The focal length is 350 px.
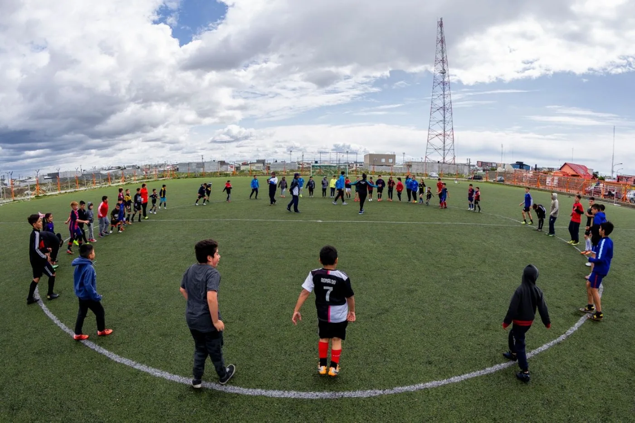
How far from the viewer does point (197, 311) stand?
4.23 metres

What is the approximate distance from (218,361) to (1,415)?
2617mm

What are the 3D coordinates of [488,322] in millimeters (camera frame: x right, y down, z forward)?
(3181, 2056, 6508)

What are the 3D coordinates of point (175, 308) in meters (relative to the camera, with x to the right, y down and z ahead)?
(-2.87, 1.95, 7.08)

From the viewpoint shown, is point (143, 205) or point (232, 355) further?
point (143, 205)

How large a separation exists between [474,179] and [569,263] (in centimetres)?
5102

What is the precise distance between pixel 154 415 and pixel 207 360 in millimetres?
1298

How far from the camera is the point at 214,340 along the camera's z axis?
4.40 metres

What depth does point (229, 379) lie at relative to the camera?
4836 millimetres

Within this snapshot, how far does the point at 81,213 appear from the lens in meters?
11.7

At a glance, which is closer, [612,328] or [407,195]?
[612,328]

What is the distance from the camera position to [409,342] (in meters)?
5.79

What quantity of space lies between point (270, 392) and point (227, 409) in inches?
22.3

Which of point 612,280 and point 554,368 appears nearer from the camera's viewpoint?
point 554,368

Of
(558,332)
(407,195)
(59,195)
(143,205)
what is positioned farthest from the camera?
(59,195)

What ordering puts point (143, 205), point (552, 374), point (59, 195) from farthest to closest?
1. point (59, 195)
2. point (143, 205)
3. point (552, 374)

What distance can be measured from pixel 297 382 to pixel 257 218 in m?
12.8

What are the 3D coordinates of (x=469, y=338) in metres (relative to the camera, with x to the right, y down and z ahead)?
(2.57, 2.15, 5.93)

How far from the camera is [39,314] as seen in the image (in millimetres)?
6926

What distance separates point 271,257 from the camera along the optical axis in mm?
10609

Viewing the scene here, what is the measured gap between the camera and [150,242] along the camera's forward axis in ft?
41.4

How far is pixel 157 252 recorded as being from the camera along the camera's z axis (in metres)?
11.2

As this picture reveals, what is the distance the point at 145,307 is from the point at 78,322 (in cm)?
137
